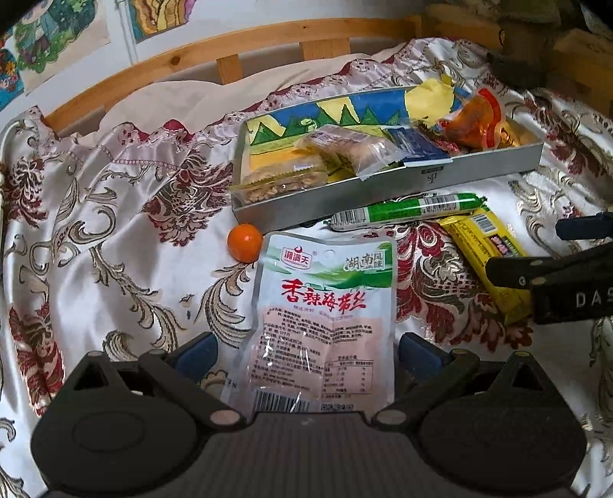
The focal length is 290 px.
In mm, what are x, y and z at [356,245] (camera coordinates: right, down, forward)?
(34, -15, 204)

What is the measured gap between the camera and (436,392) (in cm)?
6.7

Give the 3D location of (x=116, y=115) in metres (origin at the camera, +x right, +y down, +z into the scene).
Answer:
(-0.365, -0.287, 0.389)

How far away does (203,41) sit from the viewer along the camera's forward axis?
412 mm

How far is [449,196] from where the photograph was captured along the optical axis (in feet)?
0.705

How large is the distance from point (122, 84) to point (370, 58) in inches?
21.01

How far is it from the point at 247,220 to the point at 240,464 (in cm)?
22.0

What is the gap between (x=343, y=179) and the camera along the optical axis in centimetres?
24.8

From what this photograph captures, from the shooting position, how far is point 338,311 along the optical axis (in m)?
0.175

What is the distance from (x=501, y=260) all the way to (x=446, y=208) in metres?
0.083

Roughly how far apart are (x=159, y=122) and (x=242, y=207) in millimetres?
353

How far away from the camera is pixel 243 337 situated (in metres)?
0.166

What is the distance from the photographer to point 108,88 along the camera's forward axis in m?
0.386

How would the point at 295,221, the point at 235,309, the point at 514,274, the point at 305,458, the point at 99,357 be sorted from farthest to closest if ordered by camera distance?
1. the point at 295,221
2. the point at 235,309
3. the point at 514,274
4. the point at 99,357
5. the point at 305,458

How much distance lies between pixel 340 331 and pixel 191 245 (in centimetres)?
17.1

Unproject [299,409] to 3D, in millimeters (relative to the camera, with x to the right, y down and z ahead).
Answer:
(-5, 78, 141)

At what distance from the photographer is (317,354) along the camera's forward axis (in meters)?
0.159

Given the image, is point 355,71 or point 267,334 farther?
point 355,71

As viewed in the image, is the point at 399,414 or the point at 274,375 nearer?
the point at 399,414

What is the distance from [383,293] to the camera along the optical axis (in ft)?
0.564

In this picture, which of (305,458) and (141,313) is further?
(141,313)

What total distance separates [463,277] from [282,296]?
0.445 ft

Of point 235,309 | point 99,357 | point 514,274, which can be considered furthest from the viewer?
point 235,309
